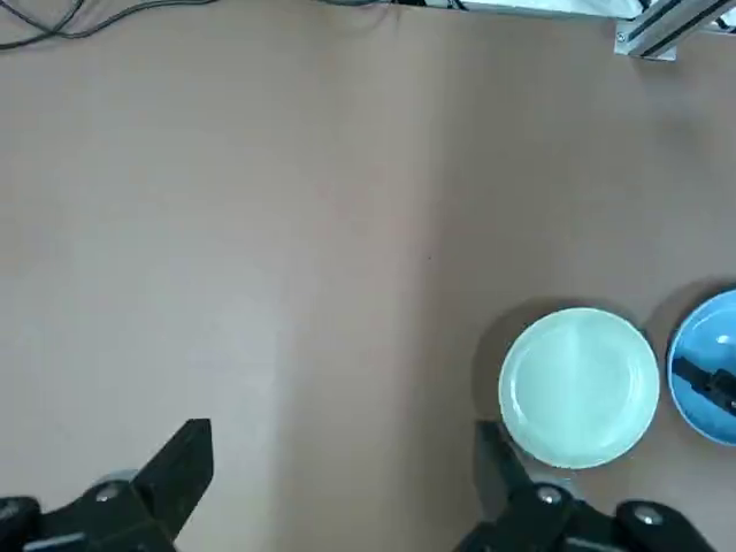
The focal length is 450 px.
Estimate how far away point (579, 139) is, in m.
0.542
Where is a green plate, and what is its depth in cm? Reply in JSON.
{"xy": [579, 386], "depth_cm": 55.4}
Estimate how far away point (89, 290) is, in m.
0.550
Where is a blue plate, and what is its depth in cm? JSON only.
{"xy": [715, 334], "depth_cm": 56.0}
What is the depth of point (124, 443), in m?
0.563
